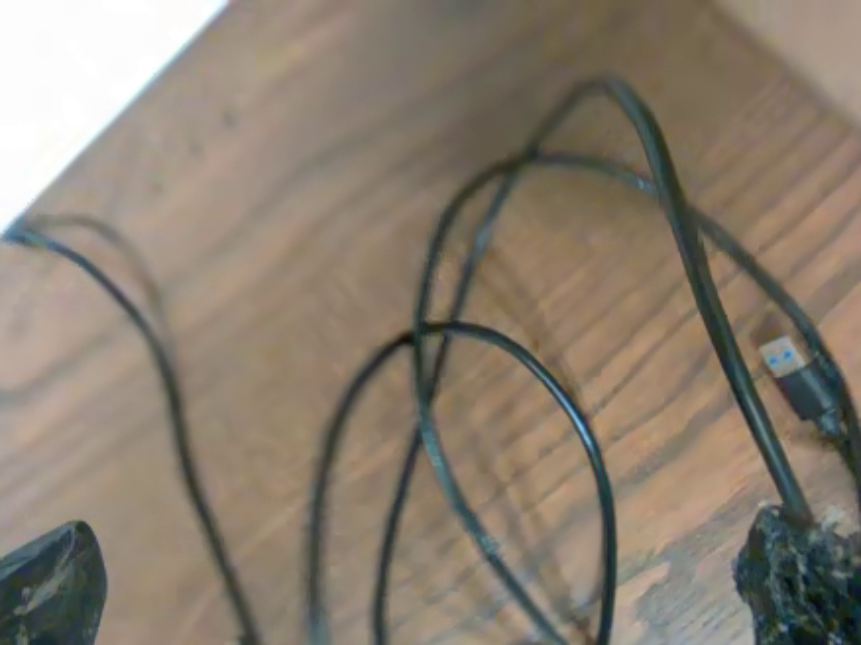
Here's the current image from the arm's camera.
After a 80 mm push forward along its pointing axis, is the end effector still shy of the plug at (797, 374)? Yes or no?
Yes
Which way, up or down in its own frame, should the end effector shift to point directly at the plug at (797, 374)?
Down
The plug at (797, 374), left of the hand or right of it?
Right
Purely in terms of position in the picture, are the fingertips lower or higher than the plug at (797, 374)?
Lower
